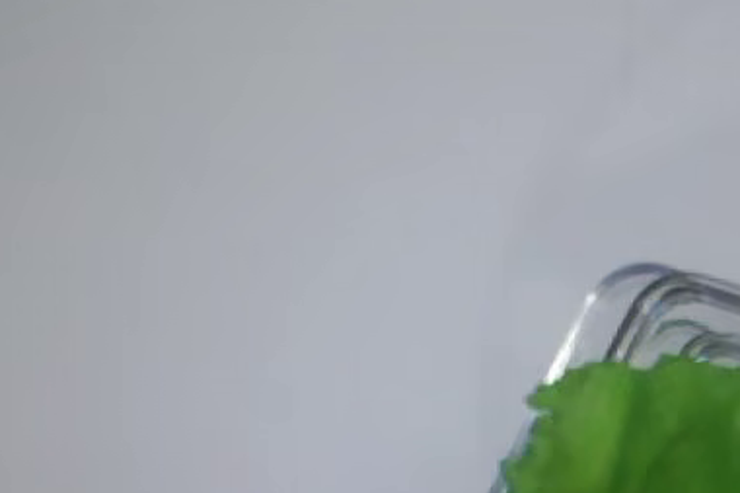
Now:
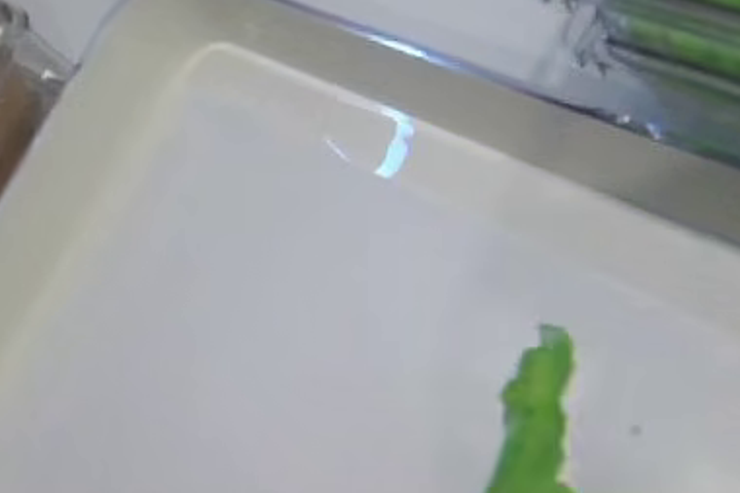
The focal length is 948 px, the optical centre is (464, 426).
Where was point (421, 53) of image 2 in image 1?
out of view
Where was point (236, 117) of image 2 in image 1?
out of view
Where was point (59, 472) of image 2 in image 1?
out of view
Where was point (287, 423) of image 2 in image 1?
out of view
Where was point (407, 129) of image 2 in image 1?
out of view
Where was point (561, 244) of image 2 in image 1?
out of view
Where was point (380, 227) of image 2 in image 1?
out of view
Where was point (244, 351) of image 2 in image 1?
out of view
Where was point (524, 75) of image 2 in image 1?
out of view
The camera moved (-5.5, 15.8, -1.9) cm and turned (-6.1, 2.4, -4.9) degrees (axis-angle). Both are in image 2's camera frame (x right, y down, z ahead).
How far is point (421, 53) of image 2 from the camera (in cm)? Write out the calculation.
In image 1: out of view, so can't triangulate
Depth ≈ 25.2 cm
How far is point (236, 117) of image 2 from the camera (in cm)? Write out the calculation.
In image 1: out of view, so can't triangulate
Depth ≈ 30.4 cm
